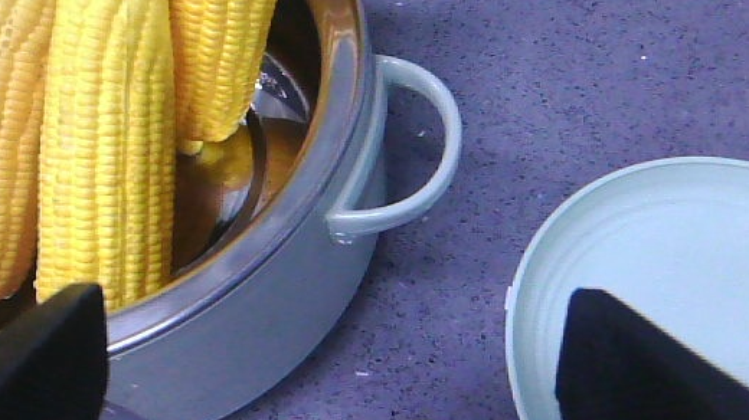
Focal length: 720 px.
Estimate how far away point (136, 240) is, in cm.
27.2
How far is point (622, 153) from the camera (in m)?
0.390
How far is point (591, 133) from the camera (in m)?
0.398
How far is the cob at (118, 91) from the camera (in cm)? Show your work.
Actual span ~ 4.6 cm
Opposite edges: (46, 89), (173, 94)
Span in the image = sqrt((173 - 46)**2 + (94 - 89)**2) = 127 px
Distance from the camera = focal length * actual span / span in the image = 720 * 4.6 / 127 = 26.1 cm
